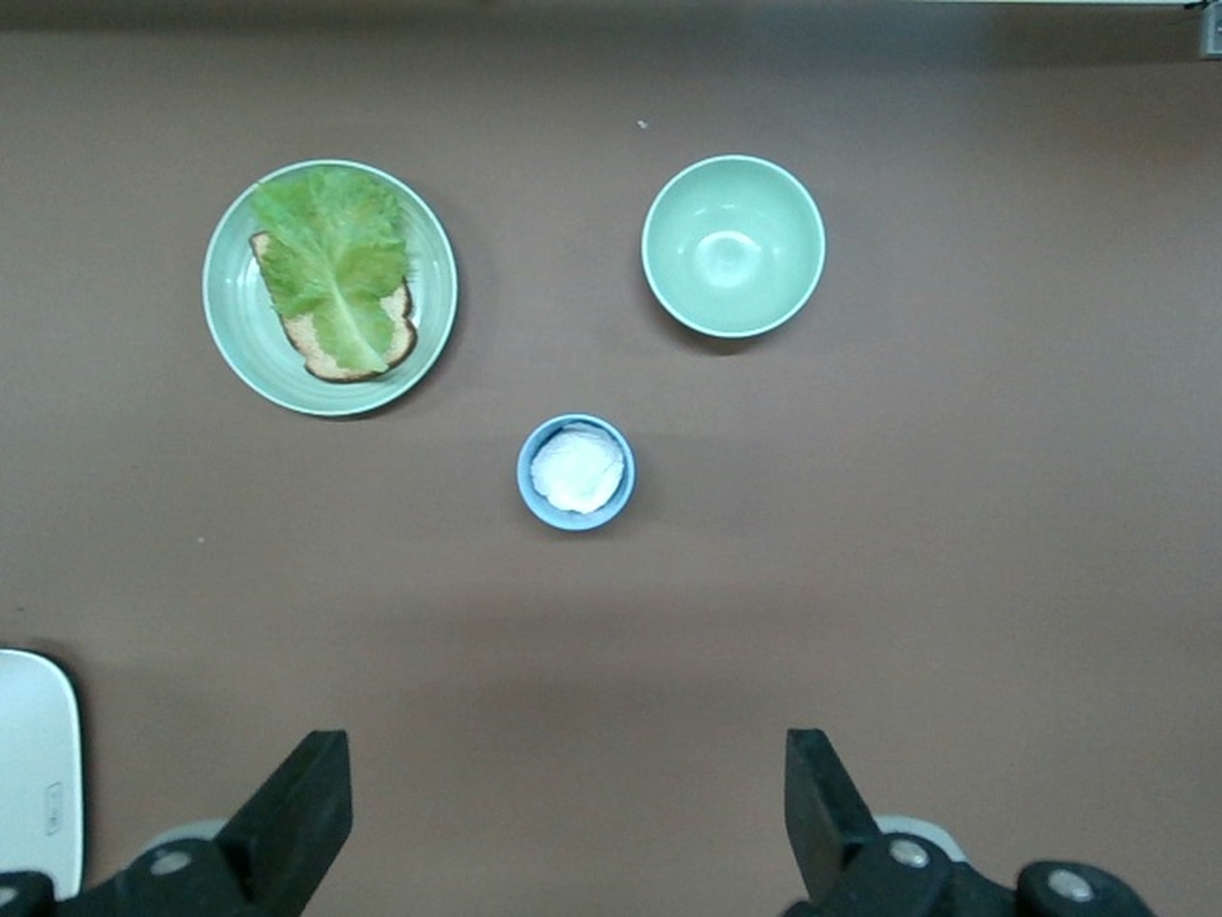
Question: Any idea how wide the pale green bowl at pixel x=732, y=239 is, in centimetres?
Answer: approximately 13.3 centimetres

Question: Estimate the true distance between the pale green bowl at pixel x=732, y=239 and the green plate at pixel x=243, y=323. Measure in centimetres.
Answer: approximately 39.5 centimetres

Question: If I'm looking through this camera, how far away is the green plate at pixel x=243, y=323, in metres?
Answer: approximately 0.587 metres

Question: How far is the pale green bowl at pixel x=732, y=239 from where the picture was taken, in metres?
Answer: approximately 0.588 metres

